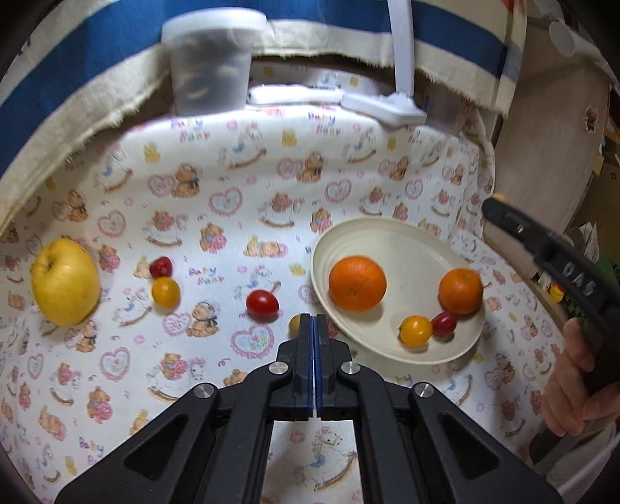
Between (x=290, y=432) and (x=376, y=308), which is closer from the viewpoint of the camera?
(x=290, y=432)

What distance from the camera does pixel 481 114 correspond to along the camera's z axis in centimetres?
29.3

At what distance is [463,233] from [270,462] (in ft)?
1.579

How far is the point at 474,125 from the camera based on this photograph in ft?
1.015

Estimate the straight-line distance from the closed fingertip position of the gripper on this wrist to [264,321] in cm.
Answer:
8.2

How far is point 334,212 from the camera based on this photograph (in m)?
0.298

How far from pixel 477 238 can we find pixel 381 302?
0.322 meters

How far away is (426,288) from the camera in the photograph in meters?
0.241

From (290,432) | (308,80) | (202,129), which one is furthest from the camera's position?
(308,80)

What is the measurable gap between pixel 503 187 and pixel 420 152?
8.45 inches

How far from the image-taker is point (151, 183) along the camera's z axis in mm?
183

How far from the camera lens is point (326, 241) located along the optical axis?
25.5cm

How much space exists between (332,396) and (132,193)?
237 mm

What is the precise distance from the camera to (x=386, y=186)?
30.4 cm

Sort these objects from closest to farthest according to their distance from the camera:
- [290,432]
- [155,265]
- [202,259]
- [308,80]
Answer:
[290,432] < [155,265] < [202,259] < [308,80]

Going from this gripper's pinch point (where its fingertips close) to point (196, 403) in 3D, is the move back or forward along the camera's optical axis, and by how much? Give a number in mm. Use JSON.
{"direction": "back", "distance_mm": 74}

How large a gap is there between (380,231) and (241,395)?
0.267 metres

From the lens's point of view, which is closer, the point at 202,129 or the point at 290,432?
the point at 290,432

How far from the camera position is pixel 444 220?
1.132 ft

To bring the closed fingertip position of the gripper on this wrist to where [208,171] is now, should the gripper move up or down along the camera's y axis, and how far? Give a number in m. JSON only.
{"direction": "up", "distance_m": 0.118}

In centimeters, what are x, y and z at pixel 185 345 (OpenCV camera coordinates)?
(-10.3, 7.2, 17.1)

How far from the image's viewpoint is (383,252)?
0.276 meters

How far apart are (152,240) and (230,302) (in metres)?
0.117

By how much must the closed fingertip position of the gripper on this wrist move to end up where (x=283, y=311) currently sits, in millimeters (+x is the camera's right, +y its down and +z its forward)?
(-23, 12, 80)

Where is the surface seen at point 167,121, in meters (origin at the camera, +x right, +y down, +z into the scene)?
(-0.128, -0.125, 0.162)

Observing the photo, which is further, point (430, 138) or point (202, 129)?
point (430, 138)

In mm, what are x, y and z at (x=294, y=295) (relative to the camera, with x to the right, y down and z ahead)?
(-13, 34, 225)
